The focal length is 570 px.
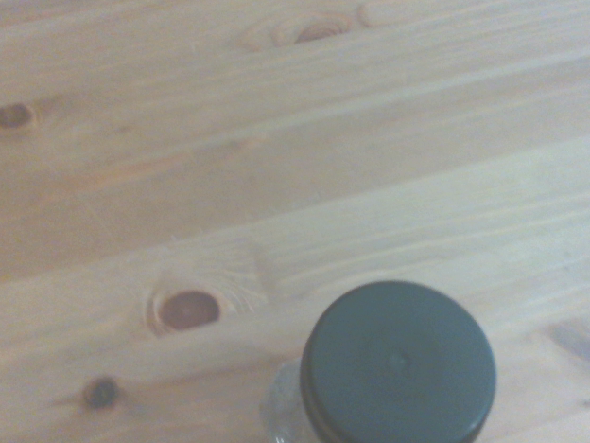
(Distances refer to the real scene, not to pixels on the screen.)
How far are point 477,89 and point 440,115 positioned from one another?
0.096ft

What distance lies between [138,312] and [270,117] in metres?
0.132

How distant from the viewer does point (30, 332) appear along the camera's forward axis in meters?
0.298

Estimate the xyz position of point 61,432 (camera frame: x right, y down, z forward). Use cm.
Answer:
(-11.7, 10.6, 28.8)

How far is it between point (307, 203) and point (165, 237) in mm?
81

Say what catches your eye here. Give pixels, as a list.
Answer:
- dark green cap (398, 368)

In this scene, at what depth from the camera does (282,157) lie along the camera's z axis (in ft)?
1.078

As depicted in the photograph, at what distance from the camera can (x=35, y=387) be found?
0.292 m

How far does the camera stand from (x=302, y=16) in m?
0.350

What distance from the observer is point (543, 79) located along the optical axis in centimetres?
35.1

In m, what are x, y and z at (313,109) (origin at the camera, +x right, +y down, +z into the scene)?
(0.011, -0.066, 0.337)

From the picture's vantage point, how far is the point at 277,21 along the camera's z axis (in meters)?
0.348

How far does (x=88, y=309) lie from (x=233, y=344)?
3.08 inches

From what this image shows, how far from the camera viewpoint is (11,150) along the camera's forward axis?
319mm

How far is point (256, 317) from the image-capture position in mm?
307
